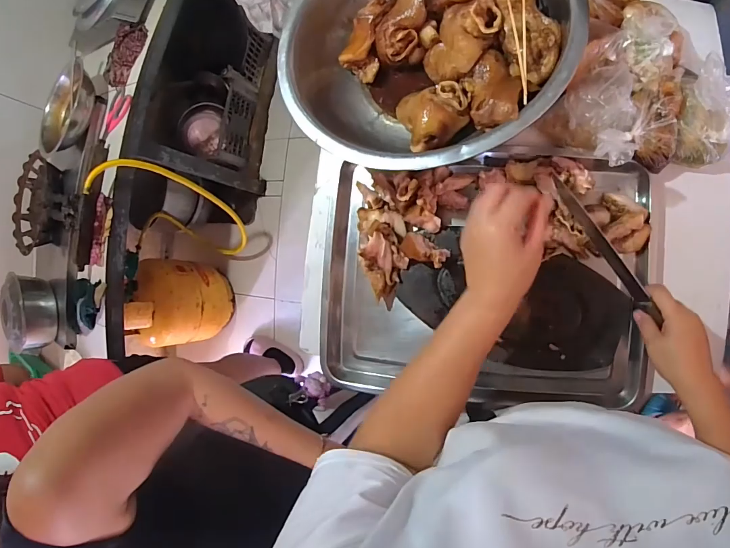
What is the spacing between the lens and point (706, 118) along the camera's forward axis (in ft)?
1.13

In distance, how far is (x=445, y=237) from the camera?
524mm

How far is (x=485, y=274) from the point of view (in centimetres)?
36.0

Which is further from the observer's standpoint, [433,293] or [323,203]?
[323,203]

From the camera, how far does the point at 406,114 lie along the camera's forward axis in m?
0.53

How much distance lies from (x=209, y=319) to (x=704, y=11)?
1626mm

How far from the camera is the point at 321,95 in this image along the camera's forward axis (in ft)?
1.83

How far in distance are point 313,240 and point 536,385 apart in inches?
14.63

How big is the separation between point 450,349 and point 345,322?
9.63 inches

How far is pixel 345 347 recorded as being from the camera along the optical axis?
59.1cm

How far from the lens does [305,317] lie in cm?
61.5

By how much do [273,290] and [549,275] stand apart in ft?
4.00

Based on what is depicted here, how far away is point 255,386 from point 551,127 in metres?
0.56

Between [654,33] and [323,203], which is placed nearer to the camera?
[654,33]

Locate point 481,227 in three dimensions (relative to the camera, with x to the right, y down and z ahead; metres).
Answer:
(0.103, -0.041, 0.357)

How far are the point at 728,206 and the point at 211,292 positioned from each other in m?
1.49

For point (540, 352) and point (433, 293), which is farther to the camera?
point (433, 293)

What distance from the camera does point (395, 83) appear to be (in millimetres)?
563

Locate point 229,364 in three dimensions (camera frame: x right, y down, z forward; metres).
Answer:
(-0.544, 0.354, 1.546)

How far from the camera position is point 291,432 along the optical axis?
1.503 ft

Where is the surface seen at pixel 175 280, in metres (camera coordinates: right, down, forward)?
(-0.642, 0.032, 1.288)
